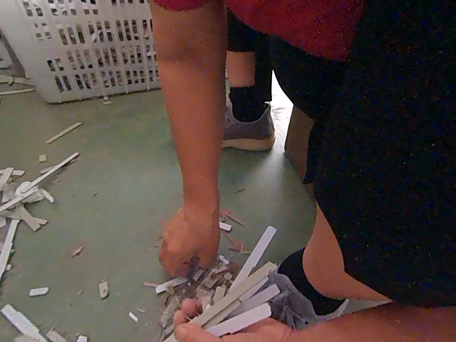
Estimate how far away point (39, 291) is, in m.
0.349
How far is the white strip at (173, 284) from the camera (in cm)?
36.9
